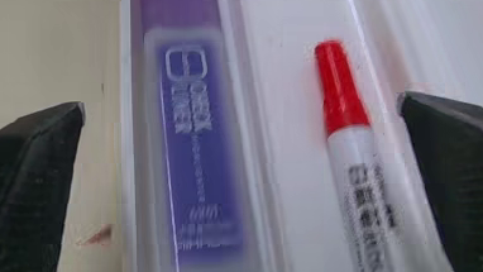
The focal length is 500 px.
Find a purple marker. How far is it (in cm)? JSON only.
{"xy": [206, 238], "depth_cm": 13.1}
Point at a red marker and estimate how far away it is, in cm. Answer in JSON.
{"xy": [352, 151], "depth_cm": 15.1}
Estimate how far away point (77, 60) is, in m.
0.166
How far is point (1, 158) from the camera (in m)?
0.073
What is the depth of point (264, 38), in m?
0.175
